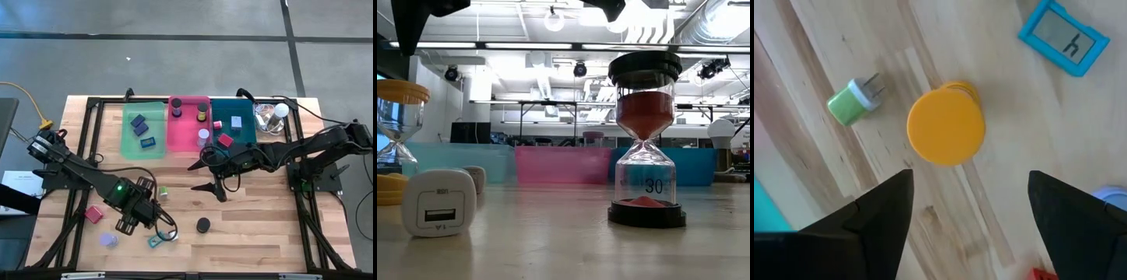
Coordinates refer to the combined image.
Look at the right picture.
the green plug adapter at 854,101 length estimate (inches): 2.0
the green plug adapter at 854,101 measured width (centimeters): 2.8
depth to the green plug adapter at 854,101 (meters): 0.211
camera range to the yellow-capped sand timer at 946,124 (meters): 0.138
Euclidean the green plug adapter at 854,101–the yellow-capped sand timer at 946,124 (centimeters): 11.0
